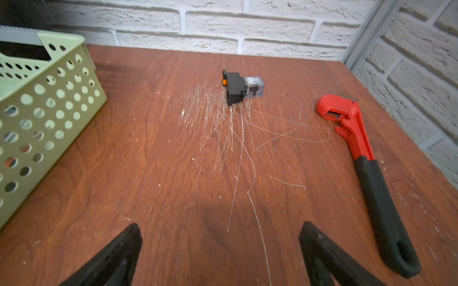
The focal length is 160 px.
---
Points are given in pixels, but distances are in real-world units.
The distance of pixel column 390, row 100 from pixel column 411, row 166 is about 19 centimetres.
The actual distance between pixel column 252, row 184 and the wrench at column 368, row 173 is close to 13 centimetres.
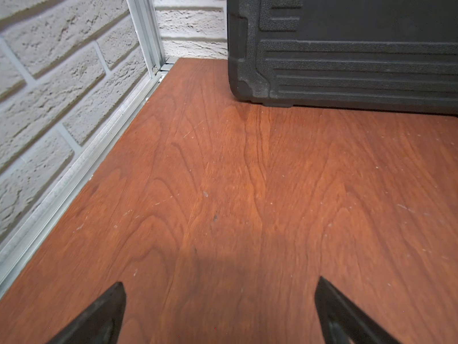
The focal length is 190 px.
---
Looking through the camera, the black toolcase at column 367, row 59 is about 21 centimetres away.
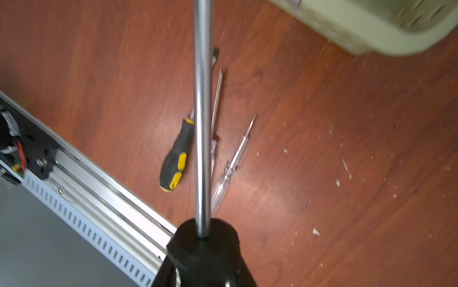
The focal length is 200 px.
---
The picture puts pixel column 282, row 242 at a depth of 24 centimetres.
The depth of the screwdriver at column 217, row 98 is 21 centimetres.
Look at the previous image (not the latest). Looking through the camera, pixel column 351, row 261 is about 15 centimetres away.
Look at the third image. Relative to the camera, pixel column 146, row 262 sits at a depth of 28 centimetres.
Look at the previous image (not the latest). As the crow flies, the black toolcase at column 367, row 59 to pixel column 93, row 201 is 32 centimetres.
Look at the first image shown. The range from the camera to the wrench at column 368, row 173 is 18 centimetres.
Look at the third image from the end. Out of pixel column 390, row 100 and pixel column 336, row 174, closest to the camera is pixel column 336, row 174.
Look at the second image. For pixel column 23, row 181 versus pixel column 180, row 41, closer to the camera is pixel column 23, row 181.
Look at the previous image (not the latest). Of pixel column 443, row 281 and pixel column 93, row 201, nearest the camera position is pixel column 443, row 281.
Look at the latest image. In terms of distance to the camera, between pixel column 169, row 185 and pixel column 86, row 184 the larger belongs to pixel column 86, row 184.
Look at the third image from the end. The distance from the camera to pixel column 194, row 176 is 18 centimetres.
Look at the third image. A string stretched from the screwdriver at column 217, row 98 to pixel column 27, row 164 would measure 32 centimetres.
